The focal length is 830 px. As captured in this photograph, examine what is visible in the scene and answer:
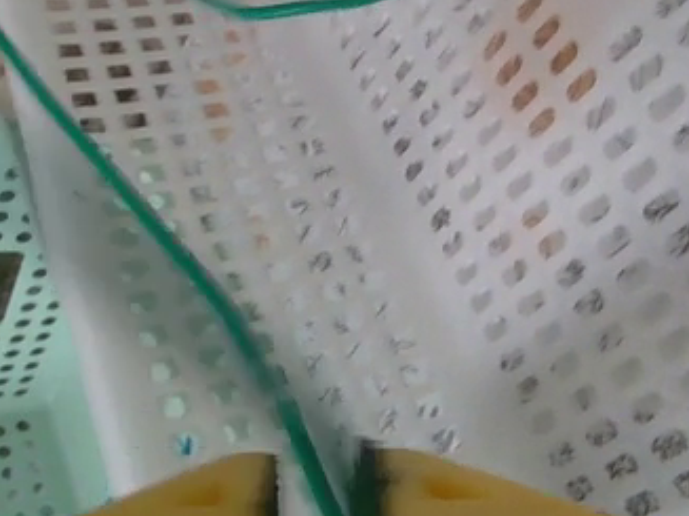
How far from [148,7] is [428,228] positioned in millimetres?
125

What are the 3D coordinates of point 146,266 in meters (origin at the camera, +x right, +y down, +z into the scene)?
(-0.057, 0.002, 0.236)

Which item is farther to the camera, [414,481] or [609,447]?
[609,447]

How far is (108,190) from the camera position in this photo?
0.245 m

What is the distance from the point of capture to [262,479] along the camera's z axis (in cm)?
8.4

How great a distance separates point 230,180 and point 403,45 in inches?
2.82

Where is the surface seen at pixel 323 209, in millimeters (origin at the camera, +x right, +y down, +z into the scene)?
(-7, -16, 266)

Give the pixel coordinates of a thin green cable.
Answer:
(224,9)

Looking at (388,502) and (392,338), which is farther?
(392,338)

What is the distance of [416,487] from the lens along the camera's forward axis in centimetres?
8.2

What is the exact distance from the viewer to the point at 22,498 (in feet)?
1.634

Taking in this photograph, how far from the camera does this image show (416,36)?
0.261 metres

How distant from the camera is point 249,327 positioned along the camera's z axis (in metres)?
0.238

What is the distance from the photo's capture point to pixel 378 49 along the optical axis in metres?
0.274

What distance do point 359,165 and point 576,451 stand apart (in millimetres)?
112

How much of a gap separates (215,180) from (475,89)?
0.279ft

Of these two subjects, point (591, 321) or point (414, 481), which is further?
point (591, 321)

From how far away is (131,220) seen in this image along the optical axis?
24.2 cm
